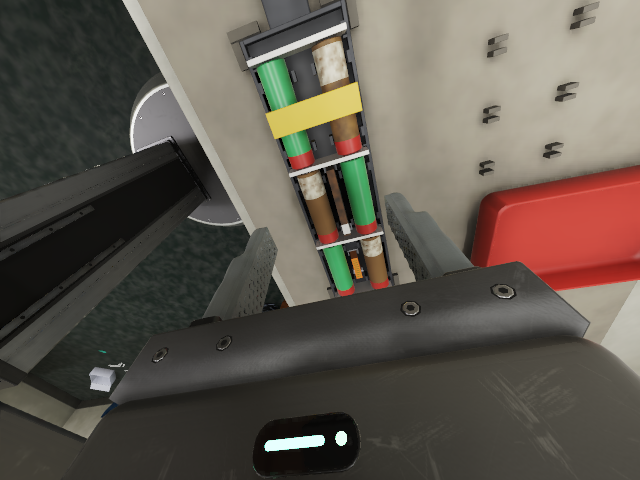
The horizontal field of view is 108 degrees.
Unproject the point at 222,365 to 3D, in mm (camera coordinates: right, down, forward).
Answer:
(-25, 32, 59)

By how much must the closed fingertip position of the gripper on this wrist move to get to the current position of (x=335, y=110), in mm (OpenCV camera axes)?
(5, -73, -3)

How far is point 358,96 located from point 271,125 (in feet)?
0.191

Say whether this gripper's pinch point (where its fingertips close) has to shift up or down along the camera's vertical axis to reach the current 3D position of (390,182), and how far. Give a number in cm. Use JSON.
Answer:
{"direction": "up", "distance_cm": 3.9}

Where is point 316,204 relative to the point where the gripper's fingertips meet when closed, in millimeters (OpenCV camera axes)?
(-7, -18, 36)

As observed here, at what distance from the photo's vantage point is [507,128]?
0.177 metres

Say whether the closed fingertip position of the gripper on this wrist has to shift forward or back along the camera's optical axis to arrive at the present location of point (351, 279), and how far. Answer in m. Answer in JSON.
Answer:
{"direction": "forward", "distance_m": 0.089}

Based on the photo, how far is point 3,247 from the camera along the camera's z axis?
343 mm

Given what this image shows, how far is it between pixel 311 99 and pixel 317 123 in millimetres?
14

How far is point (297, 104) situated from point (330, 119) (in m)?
0.023

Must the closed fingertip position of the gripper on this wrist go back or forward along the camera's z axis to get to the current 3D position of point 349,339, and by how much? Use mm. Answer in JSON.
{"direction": "back", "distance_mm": 97}

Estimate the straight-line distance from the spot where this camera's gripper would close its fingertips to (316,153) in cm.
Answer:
6.7

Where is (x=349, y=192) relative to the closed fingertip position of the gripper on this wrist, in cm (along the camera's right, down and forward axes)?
(1.9, -2.8, 3.4)

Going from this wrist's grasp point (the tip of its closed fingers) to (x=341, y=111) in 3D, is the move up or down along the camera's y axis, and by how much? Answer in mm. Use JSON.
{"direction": "up", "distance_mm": 72}

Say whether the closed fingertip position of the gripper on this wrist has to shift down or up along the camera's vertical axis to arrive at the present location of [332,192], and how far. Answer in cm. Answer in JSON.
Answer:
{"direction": "up", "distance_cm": 2.7}

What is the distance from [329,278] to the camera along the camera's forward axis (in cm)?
24.8

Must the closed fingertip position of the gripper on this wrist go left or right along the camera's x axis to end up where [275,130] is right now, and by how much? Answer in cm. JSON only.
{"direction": "left", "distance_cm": 3.4}

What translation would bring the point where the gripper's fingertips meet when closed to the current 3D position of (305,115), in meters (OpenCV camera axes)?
(-0.014, -0.070, -0.001)

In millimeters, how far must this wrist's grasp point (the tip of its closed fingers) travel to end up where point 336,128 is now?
67

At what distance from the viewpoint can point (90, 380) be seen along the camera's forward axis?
2.098 m
